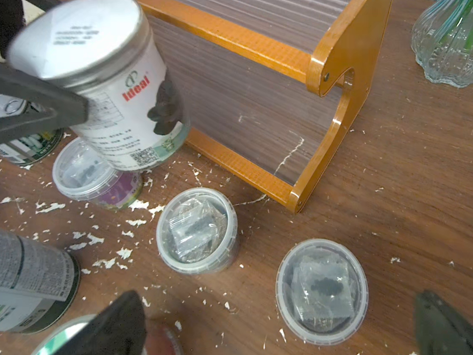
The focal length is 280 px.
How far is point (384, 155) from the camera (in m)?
0.340
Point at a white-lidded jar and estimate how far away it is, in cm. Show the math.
Pixel: (195, 234)
Edges: (156, 233), (237, 227)
Size in pixels = √((237 - 156)² + (233 - 227)²) = 81 px
Physical size ≈ 7.1 cm
Distance = focal length · physical size / size in pixels = 280 · 7.1 / 81 = 24.5 cm
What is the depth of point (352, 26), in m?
0.202
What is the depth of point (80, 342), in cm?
7.1
